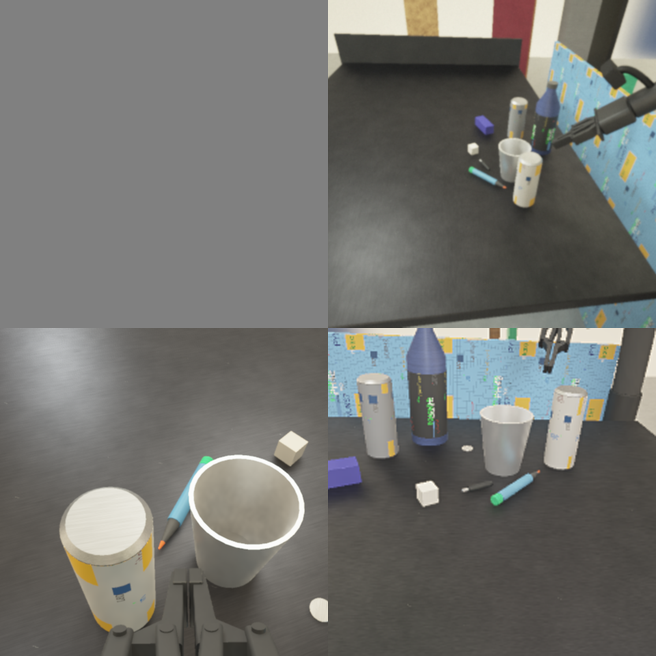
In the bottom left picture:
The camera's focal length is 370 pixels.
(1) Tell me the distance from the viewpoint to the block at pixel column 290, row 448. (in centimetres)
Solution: 39.9
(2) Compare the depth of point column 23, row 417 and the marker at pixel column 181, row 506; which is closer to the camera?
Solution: marker at pixel column 181, row 506
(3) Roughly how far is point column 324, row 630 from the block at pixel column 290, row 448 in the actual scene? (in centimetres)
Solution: 19.0
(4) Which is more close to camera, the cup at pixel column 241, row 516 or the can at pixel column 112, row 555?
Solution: can
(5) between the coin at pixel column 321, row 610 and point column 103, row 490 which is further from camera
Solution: coin at pixel column 321, row 610
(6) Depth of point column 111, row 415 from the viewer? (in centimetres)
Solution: 46.2
